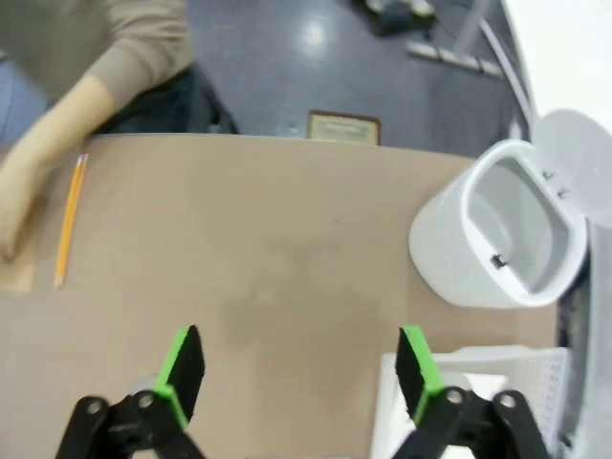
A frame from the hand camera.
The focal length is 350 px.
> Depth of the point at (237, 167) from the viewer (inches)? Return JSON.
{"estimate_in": 15.2}
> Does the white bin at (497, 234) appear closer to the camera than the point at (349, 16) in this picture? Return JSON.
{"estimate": true}
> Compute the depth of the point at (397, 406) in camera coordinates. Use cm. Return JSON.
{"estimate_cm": 34.0}
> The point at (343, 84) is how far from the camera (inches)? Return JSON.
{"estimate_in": 54.7}
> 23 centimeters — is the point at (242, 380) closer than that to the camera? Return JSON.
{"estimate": false}
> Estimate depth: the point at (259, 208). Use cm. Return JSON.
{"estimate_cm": 37.9}
